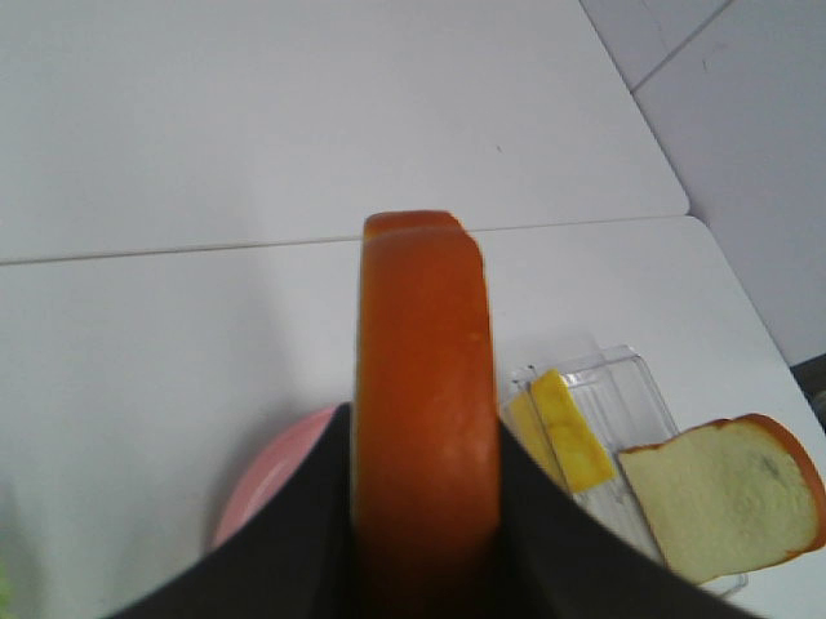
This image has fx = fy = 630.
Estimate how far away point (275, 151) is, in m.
0.524
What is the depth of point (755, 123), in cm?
71.2
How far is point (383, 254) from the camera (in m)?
0.087
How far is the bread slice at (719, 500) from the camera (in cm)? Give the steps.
True size ≈ 13.2 cm
Edge pixels: (650, 524), (815, 469)
Apparent size = √((815 − 650)² + (524 − 469)²) = 174 px
Depth = focal length × true size / apparent size = 630 × 13.2 / 174 = 47.8 cm
